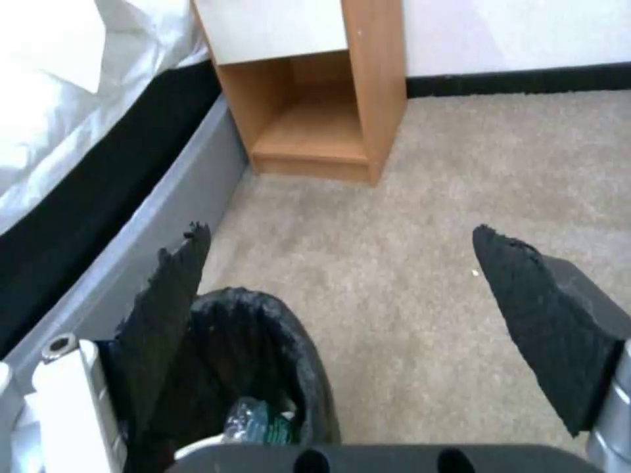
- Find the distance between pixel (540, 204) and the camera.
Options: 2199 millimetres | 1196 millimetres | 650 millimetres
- 650 millimetres
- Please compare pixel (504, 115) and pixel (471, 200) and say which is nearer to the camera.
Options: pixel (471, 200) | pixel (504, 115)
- pixel (471, 200)
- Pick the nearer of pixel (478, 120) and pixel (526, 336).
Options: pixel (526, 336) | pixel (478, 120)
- pixel (526, 336)
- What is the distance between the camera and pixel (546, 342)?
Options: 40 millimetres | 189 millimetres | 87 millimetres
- 87 millimetres
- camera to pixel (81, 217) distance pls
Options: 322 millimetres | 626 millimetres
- 626 millimetres
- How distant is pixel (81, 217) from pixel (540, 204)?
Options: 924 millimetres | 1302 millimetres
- 924 millimetres
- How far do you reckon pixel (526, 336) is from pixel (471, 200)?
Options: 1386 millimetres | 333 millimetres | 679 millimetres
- 679 millimetres
